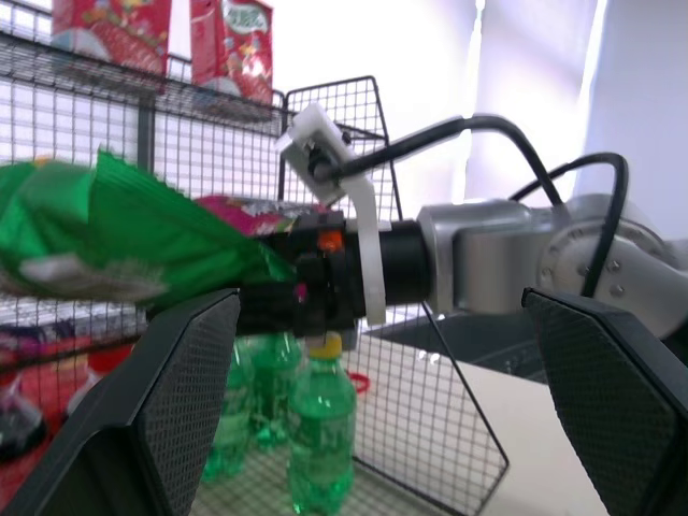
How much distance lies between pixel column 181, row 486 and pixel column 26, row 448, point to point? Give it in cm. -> 28.0 centimeters or so.
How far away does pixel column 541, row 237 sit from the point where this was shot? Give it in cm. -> Roughly 19.3 centimeters.
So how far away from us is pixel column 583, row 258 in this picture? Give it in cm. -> The camera is 18.9 centimeters from pixel column 583, row 258.
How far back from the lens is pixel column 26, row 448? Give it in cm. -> I'd estimate 26.7 centimeters.
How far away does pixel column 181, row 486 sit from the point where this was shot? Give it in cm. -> 6.7 centimeters.
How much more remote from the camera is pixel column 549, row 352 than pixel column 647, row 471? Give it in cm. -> Close to 3.0 centimeters.
